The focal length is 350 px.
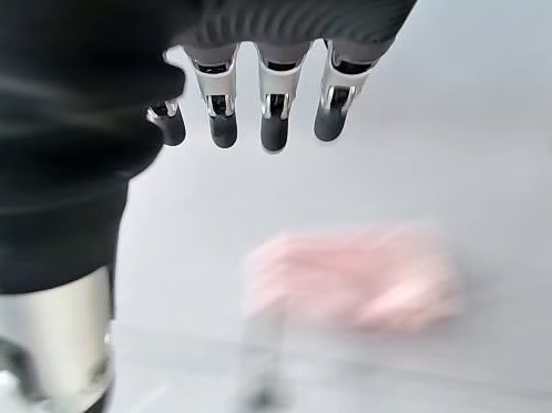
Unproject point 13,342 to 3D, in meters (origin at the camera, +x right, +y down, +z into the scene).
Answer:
(-0.050, 0.026, 0.062)

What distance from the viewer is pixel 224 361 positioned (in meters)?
0.672

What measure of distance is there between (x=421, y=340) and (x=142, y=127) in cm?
71.8

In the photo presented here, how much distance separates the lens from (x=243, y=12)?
0.076 meters

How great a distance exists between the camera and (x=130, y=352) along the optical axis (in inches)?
27.74

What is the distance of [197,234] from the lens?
93.0 centimetres

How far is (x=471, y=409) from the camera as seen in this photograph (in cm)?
57.3

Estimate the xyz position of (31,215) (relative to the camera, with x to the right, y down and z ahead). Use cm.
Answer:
(-4.0, 0.1, 5.5)

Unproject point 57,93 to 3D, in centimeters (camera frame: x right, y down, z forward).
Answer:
(-3.3, -1.7, 5.1)

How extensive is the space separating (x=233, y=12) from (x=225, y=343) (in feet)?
2.325

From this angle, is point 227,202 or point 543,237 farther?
point 227,202

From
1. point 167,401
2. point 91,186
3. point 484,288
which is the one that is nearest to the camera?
point 91,186

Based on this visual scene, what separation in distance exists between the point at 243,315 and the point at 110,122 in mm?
727

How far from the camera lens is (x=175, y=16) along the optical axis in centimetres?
6.2

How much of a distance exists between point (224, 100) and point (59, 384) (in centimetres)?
13.5

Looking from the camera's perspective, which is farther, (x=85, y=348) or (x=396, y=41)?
(x=396, y=41)

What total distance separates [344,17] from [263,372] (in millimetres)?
675

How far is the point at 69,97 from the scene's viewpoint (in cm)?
5.2

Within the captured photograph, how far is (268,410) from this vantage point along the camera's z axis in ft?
1.971

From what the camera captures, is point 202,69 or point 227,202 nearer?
point 202,69

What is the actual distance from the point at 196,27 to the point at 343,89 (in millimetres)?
86

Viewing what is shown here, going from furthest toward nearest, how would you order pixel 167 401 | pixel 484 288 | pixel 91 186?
1. pixel 484 288
2. pixel 167 401
3. pixel 91 186

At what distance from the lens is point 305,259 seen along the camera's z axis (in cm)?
76.2
